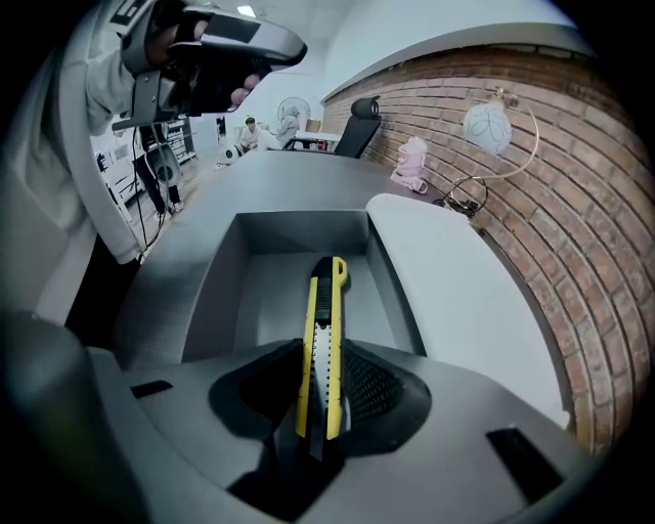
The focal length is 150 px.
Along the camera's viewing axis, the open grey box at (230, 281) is 11.9 centimeters out.
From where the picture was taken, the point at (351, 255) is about 17.9 centimeters away.
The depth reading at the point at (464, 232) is 13.4 centimeters.
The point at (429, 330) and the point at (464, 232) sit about 14.1 centimeters from each other.
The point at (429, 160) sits 56.2 centimeters from the camera.
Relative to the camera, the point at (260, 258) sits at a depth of 16.6 centimeters.
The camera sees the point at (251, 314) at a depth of 12.5 centimeters.
